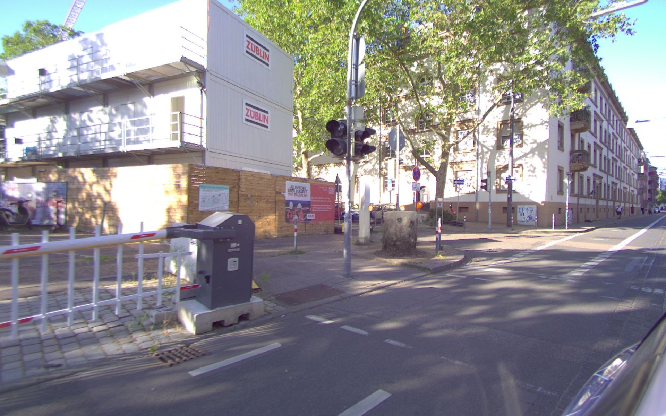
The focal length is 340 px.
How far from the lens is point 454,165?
28013mm

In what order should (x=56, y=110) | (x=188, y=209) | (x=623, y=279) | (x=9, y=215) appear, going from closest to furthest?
(x=623, y=279), (x=188, y=209), (x=9, y=215), (x=56, y=110)

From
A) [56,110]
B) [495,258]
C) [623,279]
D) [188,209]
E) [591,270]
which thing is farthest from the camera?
[56,110]

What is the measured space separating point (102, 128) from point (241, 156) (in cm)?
665

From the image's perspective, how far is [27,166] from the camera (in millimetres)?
18225

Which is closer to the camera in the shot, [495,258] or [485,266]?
[485,266]

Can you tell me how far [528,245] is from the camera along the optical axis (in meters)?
12.9

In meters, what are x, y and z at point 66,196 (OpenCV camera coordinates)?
(-11.06, -0.30, 14.56)

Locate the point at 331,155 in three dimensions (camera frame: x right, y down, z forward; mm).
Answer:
(66, -973, 7193)

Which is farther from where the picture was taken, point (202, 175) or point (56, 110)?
point (56, 110)

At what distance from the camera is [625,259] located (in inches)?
390

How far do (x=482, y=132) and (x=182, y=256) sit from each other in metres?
26.6

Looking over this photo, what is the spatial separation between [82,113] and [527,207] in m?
26.8

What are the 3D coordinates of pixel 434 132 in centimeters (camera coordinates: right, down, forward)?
(897, -581, 2931)

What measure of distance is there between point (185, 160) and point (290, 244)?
5.42 metres

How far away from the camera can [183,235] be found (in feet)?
13.9

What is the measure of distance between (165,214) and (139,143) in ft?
15.4

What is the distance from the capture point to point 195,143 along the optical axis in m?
12.2

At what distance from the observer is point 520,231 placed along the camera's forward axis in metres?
19.7

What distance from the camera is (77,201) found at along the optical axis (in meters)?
14.2

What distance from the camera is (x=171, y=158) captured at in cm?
1345

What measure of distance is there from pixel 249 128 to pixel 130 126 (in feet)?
16.1

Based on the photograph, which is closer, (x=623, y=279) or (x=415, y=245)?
(x=623, y=279)
